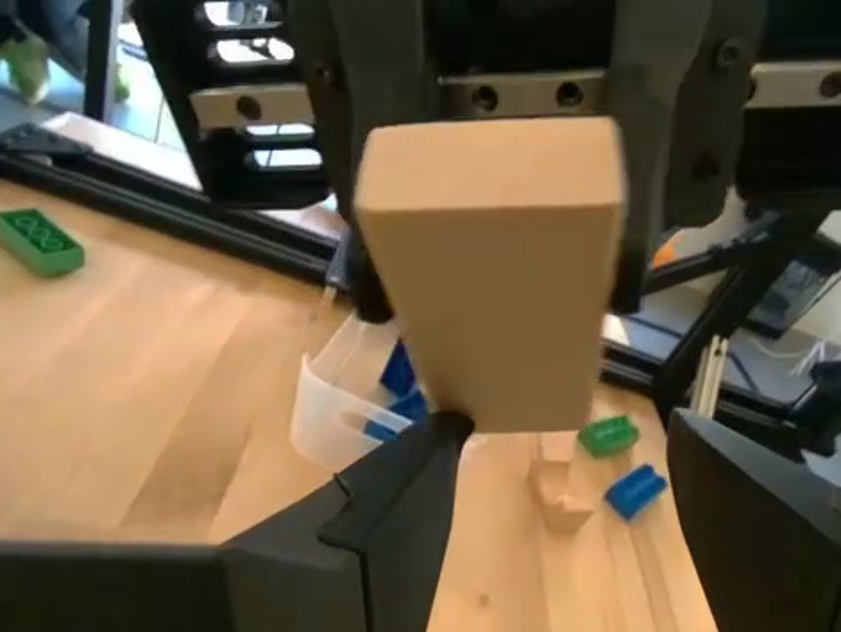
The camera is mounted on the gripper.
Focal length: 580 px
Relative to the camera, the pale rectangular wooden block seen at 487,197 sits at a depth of 8 cm.
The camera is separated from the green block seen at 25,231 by 48 cm.
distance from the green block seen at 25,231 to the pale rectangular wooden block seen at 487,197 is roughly 56 cm
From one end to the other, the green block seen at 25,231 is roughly 7 cm.
